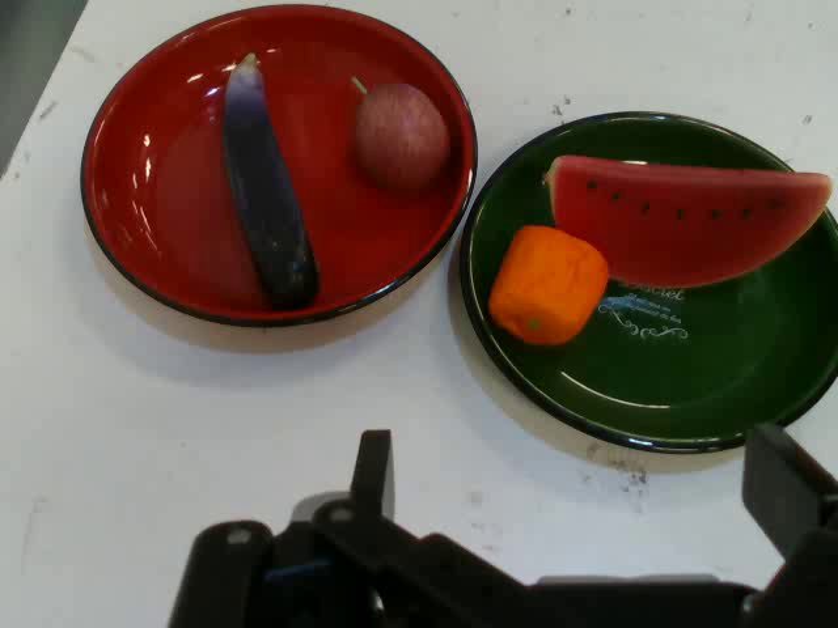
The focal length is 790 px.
The longest visible dimension of the watermelon slice is one hundred thirty-eight millimetres.
Measured from the camera, the watermelon slice is four hundred forty-nine millimetres away.
